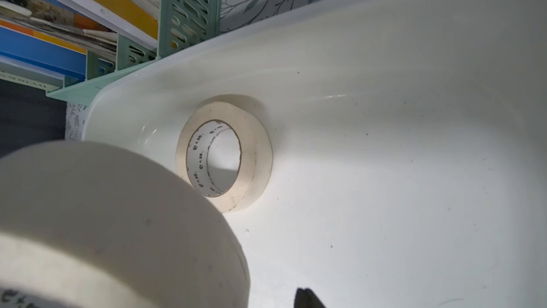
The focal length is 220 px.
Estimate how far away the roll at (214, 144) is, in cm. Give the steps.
True span ≈ 12.6 cm
Endpoints: (187, 121), (265, 187)
Span in the image = √((265 - 187)² + (187 - 121)²) = 102 px
Depth = focal length · true span / span in the image = 220 · 12.6 / 102 = 27.2 cm
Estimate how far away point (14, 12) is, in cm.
24.3
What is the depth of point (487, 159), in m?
0.16
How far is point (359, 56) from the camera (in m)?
0.17
